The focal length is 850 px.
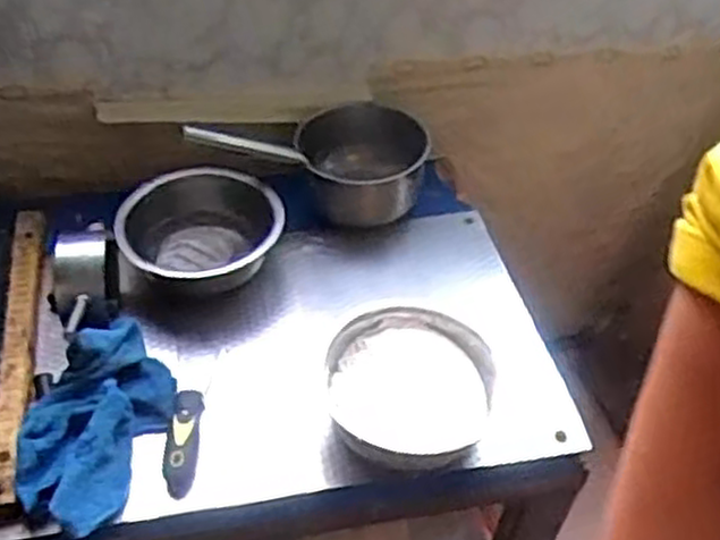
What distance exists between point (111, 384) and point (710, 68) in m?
0.95

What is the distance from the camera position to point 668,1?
113.2cm

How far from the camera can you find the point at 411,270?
1034 mm

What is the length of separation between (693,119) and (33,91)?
932 mm

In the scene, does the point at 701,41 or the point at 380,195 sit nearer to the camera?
the point at 380,195

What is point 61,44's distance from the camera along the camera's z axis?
1.00m

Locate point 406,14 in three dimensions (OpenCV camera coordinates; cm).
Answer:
(5.8, -31.9, 106.2)

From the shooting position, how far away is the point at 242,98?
1.06 meters

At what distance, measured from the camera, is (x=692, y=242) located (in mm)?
309

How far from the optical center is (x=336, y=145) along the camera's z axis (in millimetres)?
1083

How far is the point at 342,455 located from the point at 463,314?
294 mm

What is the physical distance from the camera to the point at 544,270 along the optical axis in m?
1.36

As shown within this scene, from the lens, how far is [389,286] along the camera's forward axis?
1028 mm

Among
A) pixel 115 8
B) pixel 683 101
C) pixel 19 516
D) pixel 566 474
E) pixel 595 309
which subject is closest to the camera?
pixel 19 516

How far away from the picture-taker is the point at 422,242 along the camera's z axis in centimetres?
104.6

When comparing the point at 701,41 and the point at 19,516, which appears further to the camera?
the point at 701,41

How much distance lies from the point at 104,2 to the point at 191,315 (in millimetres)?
375

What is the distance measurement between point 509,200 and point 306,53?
1.256 ft

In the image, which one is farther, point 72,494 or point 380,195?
point 380,195

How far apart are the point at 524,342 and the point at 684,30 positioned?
0.51 metres

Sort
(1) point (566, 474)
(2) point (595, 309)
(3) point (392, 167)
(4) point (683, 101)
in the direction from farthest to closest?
(2) point (595, 309) > (4) point (683, 101) > (3) point (392, 167) > (1) point (566, 474)

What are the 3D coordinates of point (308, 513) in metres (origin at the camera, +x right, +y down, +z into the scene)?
(-0.047, 0.223, 0.786)

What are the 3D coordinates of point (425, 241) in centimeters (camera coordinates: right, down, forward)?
(8.0, -3.5, 104.6)
